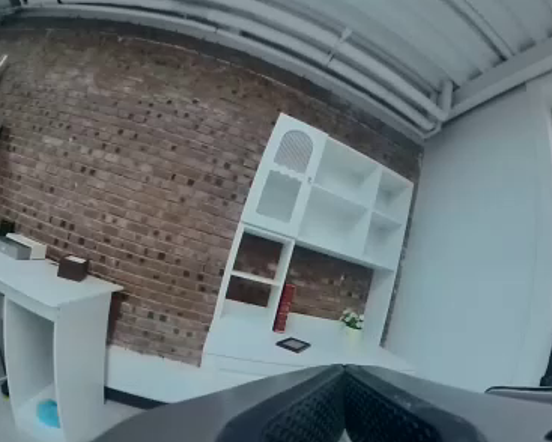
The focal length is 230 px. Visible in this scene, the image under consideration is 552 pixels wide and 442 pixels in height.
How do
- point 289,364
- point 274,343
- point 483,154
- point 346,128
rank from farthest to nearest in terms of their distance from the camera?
1. point 346,128
2. point 483,154
3. point 274,343
4. point 289,364

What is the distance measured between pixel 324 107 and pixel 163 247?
148.3cm

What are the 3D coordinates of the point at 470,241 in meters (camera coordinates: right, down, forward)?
(1.188, 0.088, 1.076)

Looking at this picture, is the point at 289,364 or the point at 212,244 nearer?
the point at 289,364

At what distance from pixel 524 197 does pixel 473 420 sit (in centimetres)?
152.4

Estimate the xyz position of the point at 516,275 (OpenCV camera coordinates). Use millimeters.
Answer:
(1203, 239, 717)

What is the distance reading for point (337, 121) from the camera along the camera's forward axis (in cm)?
169.3

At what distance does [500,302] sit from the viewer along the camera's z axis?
752 millimetres

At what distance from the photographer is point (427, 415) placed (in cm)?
4.3

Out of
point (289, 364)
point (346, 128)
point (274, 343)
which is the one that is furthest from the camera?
point (346, 128)

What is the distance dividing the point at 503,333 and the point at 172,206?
6.512 ft

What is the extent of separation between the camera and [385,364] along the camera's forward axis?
33.23 inches

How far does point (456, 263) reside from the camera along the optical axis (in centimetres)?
112.0

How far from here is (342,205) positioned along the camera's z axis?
1388mm

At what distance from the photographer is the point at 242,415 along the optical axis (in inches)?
2.30

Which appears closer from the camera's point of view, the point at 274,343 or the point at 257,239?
the point at 274,343

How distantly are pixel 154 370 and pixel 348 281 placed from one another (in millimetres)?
1389

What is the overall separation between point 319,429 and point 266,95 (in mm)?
1843

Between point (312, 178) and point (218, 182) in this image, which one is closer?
point (312, 178)

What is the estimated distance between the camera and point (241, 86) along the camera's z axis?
5.234 ft

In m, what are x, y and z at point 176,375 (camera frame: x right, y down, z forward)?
(-0.648, 0.882, 1.186)

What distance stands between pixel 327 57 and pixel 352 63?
20.8cm

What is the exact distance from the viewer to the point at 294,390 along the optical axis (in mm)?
74
